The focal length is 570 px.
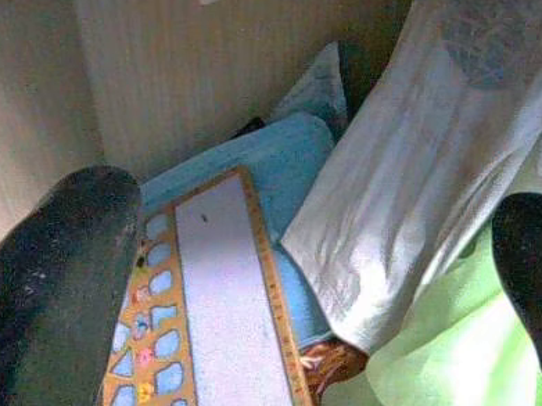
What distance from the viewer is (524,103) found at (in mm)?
365

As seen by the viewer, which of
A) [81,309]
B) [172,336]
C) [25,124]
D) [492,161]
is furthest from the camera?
[172,336]

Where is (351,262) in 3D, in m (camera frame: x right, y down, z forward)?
(0.074, 0.054, 0.520)

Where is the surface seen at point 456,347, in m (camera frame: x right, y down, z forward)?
(0.123, 0.096, 0.377)

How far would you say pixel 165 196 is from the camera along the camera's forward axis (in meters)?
0.688

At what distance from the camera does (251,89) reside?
26.42 inches

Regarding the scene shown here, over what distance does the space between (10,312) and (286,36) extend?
60.4 cm

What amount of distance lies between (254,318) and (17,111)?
0.281 m

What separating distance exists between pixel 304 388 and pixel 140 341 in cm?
19.5

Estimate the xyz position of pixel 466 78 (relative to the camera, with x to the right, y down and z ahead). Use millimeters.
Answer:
(156, -99, 441)

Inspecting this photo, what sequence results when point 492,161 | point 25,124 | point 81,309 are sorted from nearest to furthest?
point 81,309, point 492,161, point 25,124

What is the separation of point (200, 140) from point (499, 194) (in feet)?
1.341

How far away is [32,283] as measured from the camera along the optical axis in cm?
6.7

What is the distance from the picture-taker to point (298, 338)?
53.0 cm

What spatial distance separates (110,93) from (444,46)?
15.79 inches

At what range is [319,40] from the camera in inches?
24.97

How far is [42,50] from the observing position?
0.532 m

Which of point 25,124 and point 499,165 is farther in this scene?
point 25,124

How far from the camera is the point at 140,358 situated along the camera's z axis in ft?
1.911

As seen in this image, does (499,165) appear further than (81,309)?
Yes

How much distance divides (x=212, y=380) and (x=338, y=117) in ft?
1.004

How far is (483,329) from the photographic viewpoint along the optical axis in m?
0.376

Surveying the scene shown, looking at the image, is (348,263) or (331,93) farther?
(331,93)
